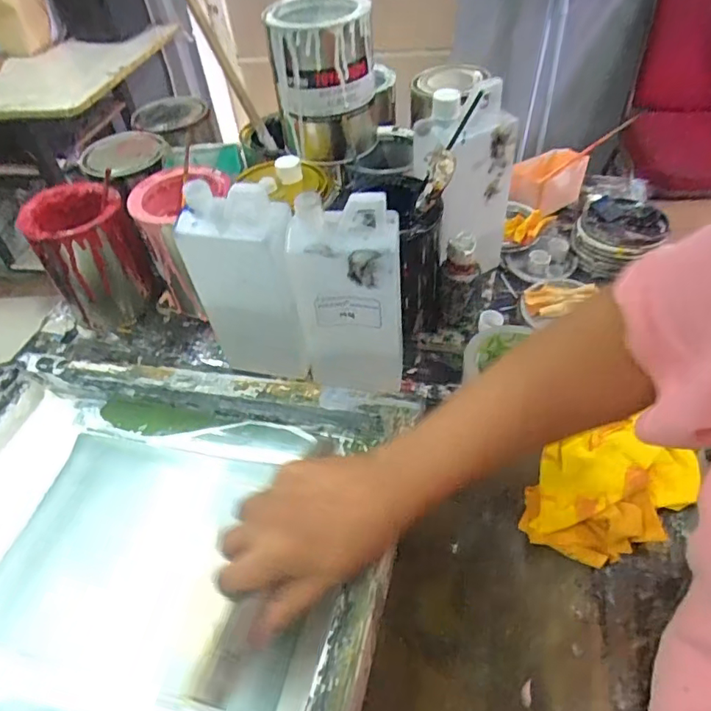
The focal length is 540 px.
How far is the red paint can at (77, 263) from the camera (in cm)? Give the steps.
Edges: (44, 189), (134, 324)
Real span ≈ 19.5 cm
Span in the image = √((134 - 44)² + (324 - 189)²) = 162 px
Depth = focal length × real span / span in the image = 540 × 19.5 / 162 = 65.0 cm
